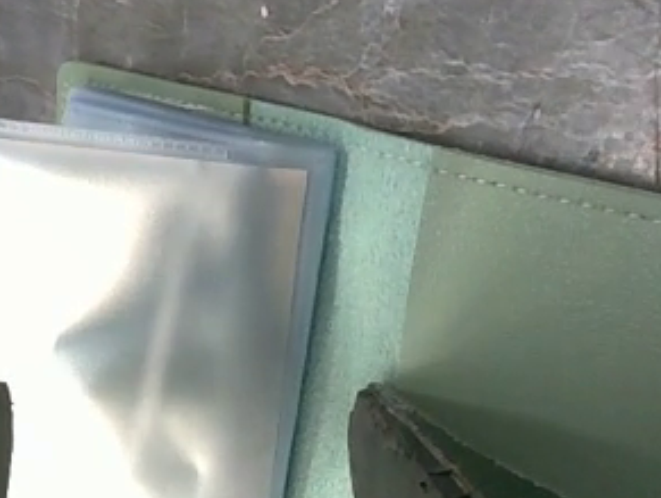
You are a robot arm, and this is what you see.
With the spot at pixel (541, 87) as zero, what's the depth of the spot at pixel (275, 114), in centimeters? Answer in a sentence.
The gap is 3.1 centimeters.
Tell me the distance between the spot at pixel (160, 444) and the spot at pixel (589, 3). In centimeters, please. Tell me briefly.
Looks like 10.1 centimeters.
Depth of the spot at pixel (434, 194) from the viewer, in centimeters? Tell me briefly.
About 14.2 centimeters.
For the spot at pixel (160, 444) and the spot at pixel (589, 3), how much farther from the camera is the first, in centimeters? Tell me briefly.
Roughly 3.5 centimeters farther from the camera.
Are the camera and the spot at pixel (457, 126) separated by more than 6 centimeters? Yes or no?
Yes.
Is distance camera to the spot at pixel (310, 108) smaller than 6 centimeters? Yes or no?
No.
